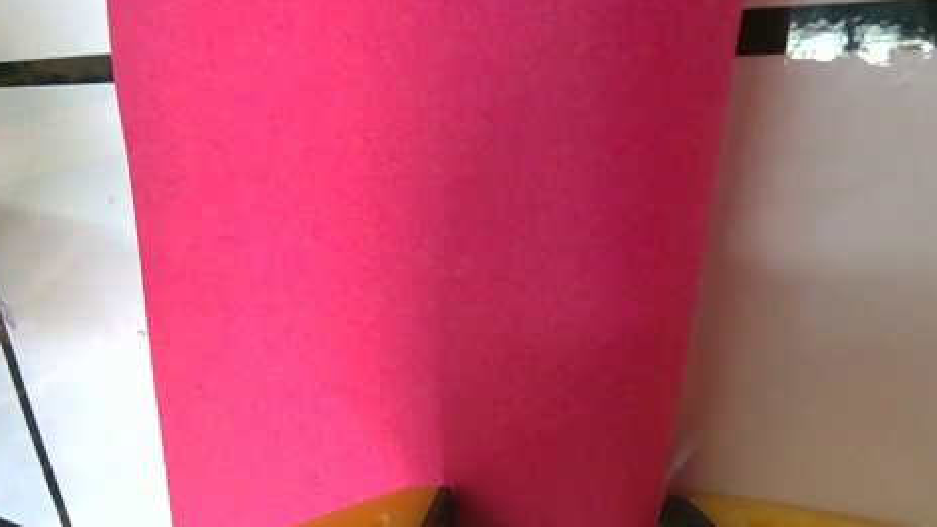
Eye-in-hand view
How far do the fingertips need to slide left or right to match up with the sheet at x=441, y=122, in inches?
left: 0.6
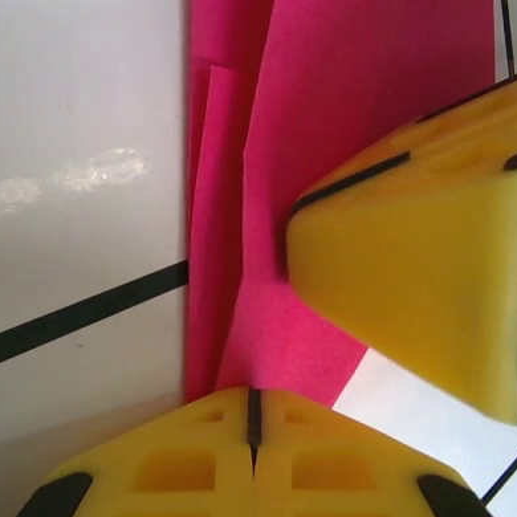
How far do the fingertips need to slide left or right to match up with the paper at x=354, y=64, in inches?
right: 0.8
